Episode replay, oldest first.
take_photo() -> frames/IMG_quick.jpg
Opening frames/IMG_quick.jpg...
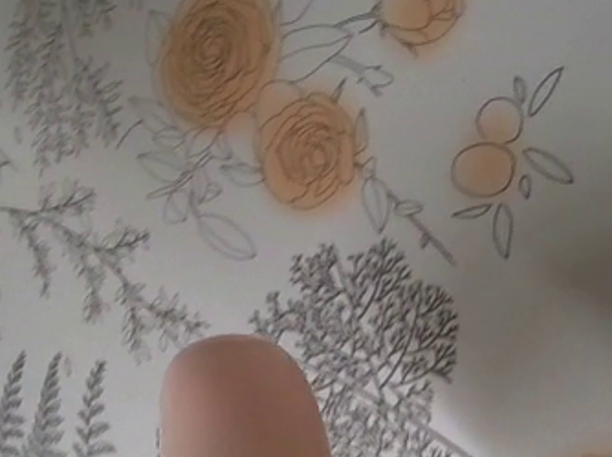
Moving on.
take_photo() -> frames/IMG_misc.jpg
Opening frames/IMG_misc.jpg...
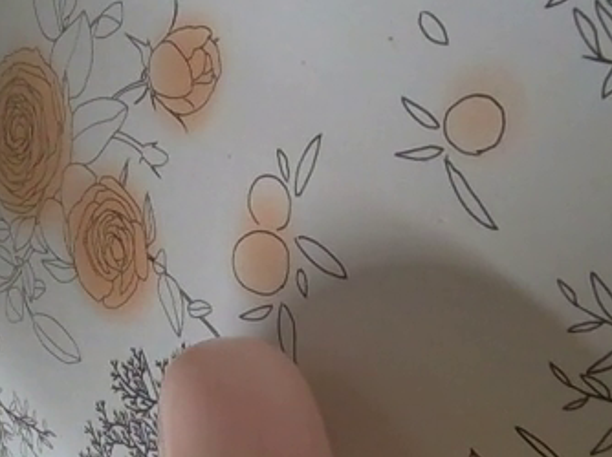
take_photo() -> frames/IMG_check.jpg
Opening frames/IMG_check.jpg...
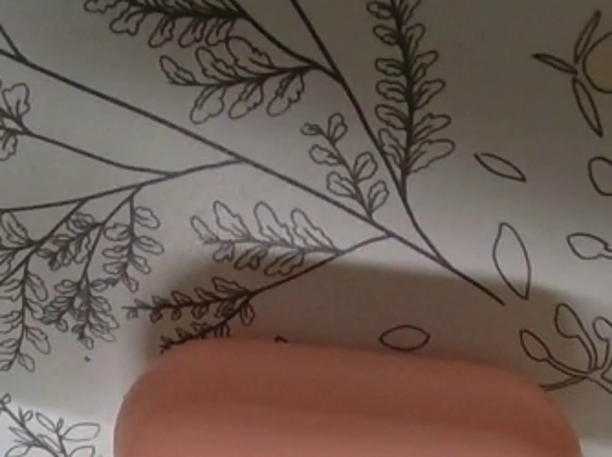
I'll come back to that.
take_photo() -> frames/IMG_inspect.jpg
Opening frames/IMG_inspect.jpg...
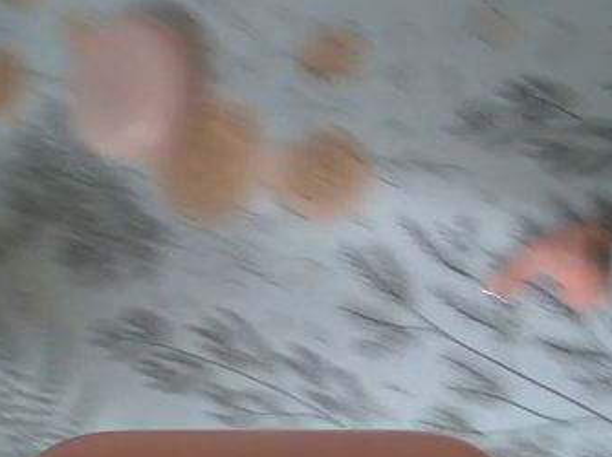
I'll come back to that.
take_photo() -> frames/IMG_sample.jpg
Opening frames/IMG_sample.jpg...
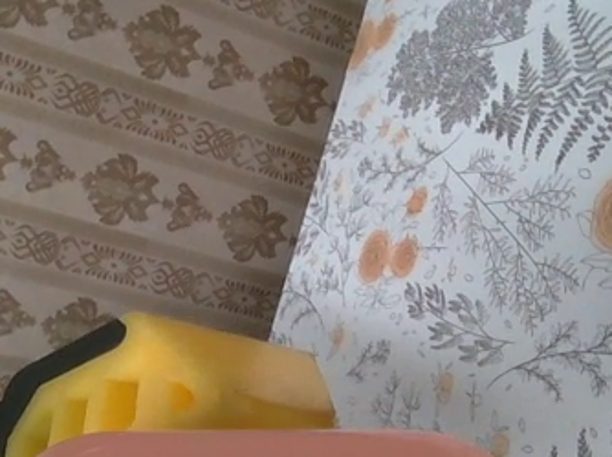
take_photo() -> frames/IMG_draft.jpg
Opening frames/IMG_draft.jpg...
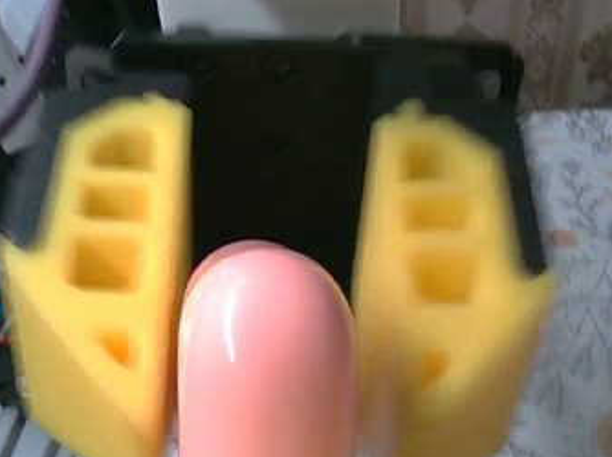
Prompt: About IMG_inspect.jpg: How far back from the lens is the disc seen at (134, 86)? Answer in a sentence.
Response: In camera coordinates, the disc seen at (134, 86) has a depth of 232 mm.

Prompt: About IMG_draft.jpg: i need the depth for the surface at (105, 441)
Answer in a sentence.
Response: The camera sees the surface at (105, 441) at a depth of 93 mm.

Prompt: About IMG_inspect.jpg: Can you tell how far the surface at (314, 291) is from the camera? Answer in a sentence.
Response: Measured from the camera, the surface at (314, 291) is 222 mm away.

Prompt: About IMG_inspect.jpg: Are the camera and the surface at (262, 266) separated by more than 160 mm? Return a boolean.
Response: True

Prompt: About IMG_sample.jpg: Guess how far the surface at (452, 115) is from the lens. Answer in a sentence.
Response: Looking through the camera, the surface at (452, 115) is about 488 mm away.

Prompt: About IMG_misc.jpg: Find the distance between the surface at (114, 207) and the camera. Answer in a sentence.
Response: The photo places the surface at (114, 207) at a depth of 145 mm.

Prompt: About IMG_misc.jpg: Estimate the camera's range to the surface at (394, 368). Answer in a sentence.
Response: From the lens, the surface at (394, 368) is about 105 mm away.

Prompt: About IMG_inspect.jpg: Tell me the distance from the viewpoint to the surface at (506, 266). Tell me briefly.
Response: The depth at the surface at (506, 266) is 201 mm.

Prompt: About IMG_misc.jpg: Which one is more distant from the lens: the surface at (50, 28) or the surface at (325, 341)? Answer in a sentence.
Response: Between the surface at (50, 28) and the surface at (325, 341), the greater distance from the camera belongs to the surface at (50, 28).

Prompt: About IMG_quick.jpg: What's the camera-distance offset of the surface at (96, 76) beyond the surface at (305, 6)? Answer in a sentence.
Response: The extra depth of the surface at (96, 76) over the surface at (305, 6) is 39 mm.

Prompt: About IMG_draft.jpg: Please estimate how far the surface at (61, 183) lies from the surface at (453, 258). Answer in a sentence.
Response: The actual distance between the surface at (61, 183) and the surface at (453, 258) is close to 61 mm.

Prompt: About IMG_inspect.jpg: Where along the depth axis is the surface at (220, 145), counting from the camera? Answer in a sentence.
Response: Looking through the camera, the surface at (220, 145) is about 240 mm away.

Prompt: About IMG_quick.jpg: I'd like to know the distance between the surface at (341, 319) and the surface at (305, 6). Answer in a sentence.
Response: Between the surface at (341, 319) and the surface at (305, 6), the distance is 76 mm.

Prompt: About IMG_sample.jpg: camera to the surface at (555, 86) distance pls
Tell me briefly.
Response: The surface at (555, 86) is at a depth of 405 mm.

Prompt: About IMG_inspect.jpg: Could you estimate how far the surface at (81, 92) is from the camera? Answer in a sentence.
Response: The z-distance from the camera to the surface at (81, 92) is 241 mm.

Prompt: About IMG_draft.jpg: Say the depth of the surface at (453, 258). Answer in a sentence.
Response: By my estimate, the surface at (453, 258) is 108 mm from the camera.

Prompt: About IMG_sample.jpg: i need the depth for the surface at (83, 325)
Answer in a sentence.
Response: From the lens, the surface at (83, 325) is about 664 mm away.

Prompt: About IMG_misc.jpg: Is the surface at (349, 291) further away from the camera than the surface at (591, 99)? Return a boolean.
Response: True

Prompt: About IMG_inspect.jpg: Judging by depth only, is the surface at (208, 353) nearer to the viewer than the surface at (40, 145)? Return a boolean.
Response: True

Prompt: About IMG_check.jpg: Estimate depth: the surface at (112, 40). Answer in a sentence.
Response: The surface at (112, 40) appears at a camera distance of 78 mm.

